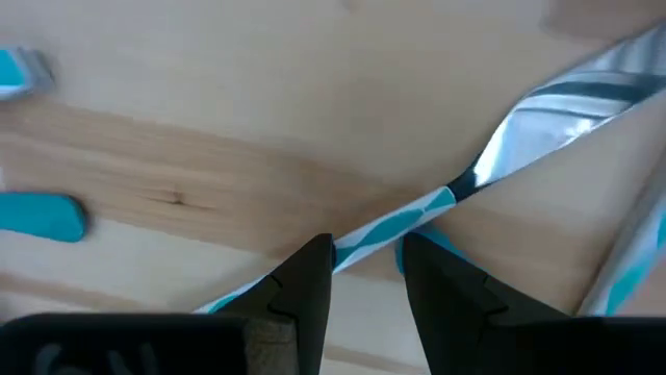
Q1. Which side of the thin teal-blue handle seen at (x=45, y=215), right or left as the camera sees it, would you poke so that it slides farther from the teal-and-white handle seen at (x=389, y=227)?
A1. right

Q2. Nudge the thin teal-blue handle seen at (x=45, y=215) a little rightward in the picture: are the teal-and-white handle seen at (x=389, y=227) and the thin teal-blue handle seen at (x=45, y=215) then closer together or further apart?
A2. closer together

